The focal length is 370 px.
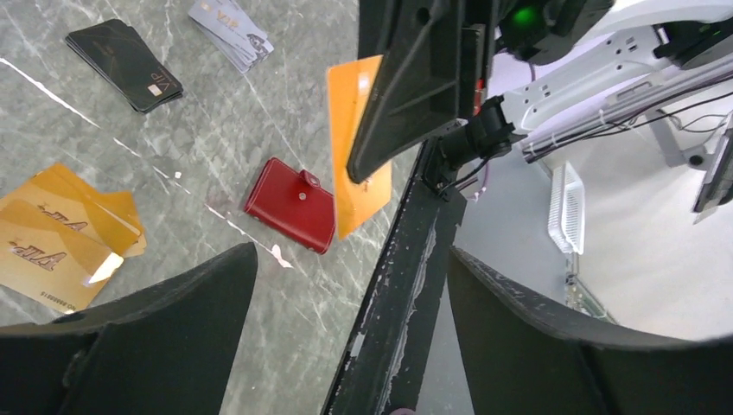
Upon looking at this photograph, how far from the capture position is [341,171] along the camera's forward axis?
179 mm

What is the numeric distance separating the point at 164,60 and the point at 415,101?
331 mm

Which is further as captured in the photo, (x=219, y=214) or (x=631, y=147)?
(x=631, y=147)

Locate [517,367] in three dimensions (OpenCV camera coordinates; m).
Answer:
(0.032, 0.034, 0.079)

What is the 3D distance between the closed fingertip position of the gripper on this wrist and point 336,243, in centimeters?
32.3

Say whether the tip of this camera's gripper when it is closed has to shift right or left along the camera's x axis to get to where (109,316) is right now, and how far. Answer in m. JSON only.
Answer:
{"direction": "left", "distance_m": 0.047}

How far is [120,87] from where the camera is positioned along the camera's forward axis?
0.350m

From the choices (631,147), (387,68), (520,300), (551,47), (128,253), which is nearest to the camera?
(520,300)

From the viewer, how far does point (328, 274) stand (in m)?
0.447

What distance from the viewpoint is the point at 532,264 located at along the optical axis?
790 mm

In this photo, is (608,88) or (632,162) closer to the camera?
(608,88)

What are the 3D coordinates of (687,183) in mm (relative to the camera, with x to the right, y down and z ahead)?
(966, -78, 1106)

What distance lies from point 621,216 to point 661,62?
1017mm

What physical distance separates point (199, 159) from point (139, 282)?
0.135 m

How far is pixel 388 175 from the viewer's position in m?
0.217

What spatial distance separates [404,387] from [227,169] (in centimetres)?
33.6

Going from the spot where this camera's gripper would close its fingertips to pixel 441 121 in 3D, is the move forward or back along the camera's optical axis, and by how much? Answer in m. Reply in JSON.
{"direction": "forward", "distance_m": 0.062}

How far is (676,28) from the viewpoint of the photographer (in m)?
0.405

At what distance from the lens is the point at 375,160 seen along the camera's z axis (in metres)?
0.186

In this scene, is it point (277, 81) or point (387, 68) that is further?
point (277, 81)

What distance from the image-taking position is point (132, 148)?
1.137 feet

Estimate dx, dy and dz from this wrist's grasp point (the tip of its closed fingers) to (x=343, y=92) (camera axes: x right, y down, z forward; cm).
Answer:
(-0.4, -7.0, 1.7)

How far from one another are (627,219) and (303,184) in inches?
50.40

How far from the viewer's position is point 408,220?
22.44 inches

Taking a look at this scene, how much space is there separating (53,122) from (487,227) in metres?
0.646

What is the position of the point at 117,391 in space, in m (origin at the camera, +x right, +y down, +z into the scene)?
(-0.045, 0.033, 0.066)

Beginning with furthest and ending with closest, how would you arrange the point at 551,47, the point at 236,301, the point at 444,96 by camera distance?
the point at 551,47 → the point at 444,96 → the point at 236,301
